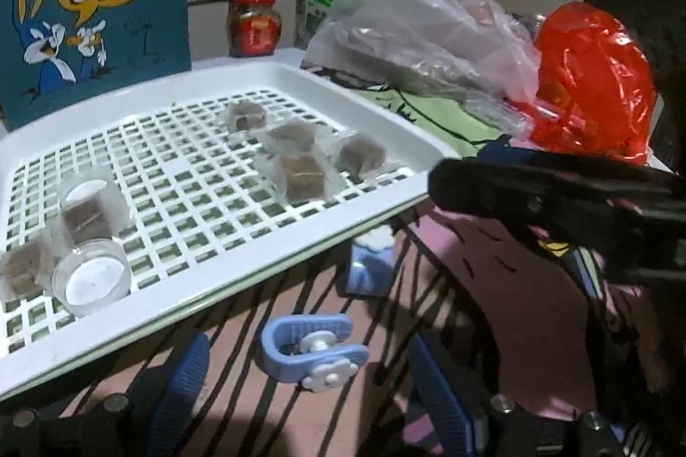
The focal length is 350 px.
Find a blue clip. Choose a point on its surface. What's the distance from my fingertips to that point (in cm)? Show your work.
Where the fingertips would meet: at (308, 332), depth ≈ 13.1 cm
Blue clip: at (324, 363), depth ≈ 12.6 cm
Ahead = object depth − fingertip depth = 12.6 − 13.1 = -0.5 cm
Right of the fingertips ≈ 0.6 cm
Down from the fingertips ≈ 1.1 cm
Straight-line distance = √(ahead² + right² + down²) = √((-0.5)² + 0.6² + 1.1²) = 1.3 cm
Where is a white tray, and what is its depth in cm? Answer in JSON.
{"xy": [211, 231], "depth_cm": 18.1}
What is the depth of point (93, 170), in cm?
21.4
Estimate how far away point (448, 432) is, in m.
0.075
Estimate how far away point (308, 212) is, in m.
0.200
